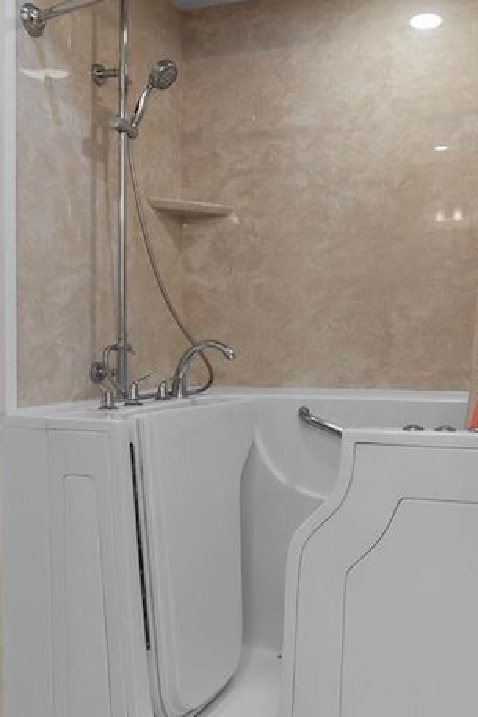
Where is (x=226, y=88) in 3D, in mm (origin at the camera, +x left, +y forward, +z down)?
(30, 2601, -965)

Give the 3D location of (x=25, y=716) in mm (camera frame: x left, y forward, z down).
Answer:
(488, 1681, 837)

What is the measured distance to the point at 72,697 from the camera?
1620 mm

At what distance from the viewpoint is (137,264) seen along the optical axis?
7.78 ft

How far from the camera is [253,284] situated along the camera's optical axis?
2.51 metres

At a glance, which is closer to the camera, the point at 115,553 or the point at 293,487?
the point at 115,553

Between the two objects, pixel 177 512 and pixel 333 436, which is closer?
pixel 177 512

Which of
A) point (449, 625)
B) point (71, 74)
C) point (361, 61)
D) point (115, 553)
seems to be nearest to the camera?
point (449, 625)

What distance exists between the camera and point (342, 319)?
2.37 meters

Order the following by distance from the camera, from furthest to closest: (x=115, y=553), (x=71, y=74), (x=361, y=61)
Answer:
(x=361, y=61) > (x=71, y=74) > (x=115, y=553)

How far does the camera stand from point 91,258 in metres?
2.09

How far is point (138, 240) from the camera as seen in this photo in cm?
236

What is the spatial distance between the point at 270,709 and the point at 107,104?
1763mm

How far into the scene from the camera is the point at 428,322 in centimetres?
226

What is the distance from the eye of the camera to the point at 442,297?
2247 mm

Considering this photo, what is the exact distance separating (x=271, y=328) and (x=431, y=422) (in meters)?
0.66

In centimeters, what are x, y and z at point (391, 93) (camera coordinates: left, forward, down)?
(-52, 234, -88)

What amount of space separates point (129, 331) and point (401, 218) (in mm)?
963

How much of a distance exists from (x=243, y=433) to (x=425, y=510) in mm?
854

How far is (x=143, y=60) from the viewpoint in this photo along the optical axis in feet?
8.05

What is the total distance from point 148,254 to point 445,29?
48.4 inches

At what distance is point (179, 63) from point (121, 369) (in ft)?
4.15

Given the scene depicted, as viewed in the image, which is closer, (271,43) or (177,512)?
(177,512)
